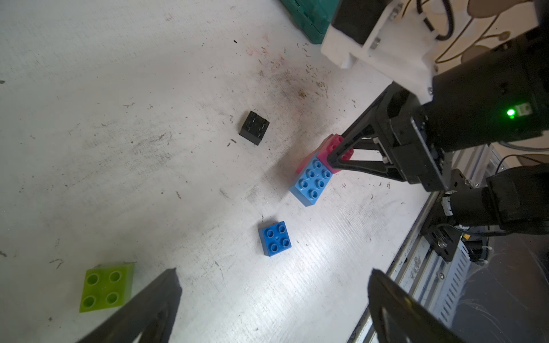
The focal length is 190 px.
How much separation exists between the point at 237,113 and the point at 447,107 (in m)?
0.234

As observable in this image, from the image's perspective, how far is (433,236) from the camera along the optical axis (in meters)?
0.336

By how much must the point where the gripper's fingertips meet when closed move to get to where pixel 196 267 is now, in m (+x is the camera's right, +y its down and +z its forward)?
(-0.086, 0.051, 0.118)

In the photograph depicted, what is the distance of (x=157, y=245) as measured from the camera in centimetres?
20.6

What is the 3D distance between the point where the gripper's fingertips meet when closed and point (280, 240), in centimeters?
14.3

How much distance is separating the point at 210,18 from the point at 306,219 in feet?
1.111

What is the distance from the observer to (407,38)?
134 mm

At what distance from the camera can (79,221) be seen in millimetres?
190

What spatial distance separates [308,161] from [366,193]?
0.137 m

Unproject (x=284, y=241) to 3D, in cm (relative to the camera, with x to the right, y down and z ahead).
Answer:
(1.4, 8.2, 23.6)

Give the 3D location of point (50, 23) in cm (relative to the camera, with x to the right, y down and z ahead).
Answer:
(-27.0, -16.8, 23.0)

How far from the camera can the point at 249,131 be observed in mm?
262

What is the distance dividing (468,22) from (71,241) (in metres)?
0.806

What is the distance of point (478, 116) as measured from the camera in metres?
0.128

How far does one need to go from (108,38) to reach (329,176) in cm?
33.3

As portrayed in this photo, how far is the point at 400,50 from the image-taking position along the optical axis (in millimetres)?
136

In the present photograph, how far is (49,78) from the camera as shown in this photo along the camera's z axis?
215mm

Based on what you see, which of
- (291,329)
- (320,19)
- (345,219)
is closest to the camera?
(291,329)

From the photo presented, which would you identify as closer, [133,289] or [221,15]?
[133,289]

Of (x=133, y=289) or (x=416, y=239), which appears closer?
(x=133, y=289)

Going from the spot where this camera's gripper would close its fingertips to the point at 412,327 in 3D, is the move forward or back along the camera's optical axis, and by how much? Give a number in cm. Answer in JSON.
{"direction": "back", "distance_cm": 3.1}

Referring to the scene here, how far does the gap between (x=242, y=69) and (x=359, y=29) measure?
0.209 meters

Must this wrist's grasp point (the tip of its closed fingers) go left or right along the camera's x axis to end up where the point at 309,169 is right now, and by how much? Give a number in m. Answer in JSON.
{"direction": "right", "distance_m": 0.044}

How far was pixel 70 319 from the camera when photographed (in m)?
0.170

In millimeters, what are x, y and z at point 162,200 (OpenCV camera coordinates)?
(-127, 32, 220)

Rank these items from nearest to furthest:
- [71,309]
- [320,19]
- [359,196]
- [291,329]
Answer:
[71,309] → [291,329] → [359,196] → [320,19]
